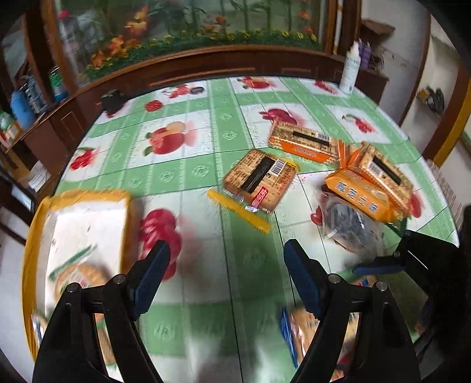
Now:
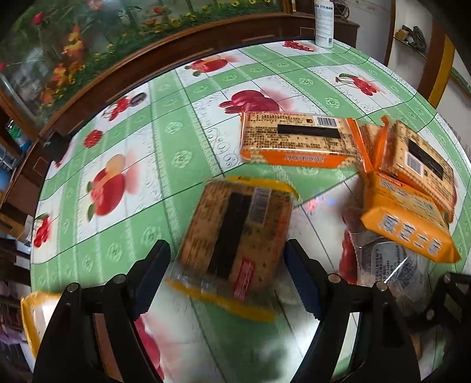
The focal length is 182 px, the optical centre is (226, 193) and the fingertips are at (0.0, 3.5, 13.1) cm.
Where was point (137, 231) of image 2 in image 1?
[190, 166]
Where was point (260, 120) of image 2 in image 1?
[284, 126]
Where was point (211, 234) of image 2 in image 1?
[248, 171]
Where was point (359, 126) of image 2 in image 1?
[345, 146]
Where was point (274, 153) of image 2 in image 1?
[288, 144]
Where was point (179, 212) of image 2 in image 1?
[224, 161]
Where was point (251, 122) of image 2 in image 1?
[278, 125]
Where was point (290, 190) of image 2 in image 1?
[296, 165]
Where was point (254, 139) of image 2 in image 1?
[278, 134]
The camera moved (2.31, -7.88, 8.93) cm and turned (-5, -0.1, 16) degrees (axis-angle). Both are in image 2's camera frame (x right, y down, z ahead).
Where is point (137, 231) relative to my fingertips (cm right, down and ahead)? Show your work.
In image 1: (190, 166)
Lens distortion: noticeable, but triangulation still works here
Without the rotation = (190, 166) rotated by (5, 0.1, -16) degrees = (181, 161)
Disparity in y = 161 - 231 = -70 px
Pixels from centre = 161 - 193 = -32 px
Depth = (focal length * move down - pixels from centre * move ahead) / disparity = (182 * (-7.88) - (-32) * 8.93) / (-70) = (-1434.16 - (-285.76)) / (-70) = -1148.4 / (-70) = 16.4 cm
Right of the camera ~ -9.0 cm
Down from the camera ~ 3.8 cm
From the fingertips = (right, down, depth) - fingertips = (-9.0, 3.8, 16.4) - (0.0, 3.5, 13.1) = (-9.0, 0.3, 3.3) cm
Between the fingers? no
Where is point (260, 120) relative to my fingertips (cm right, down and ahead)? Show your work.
In image 1: (284, 126)
Lens distortion: too large to triangulate
Depth by eye ~ 16.0 cm
Right of the camera ~ 3.2 cm
Down from the camera ~ -6.8 cm
From the fingertips = (right, down, depth) - fingertips = (3.2, -6.8, 16.0) - (0.0, 3.5, 13.1) = (3.2, -10.3, 2.9) cm
Between the fingers? no
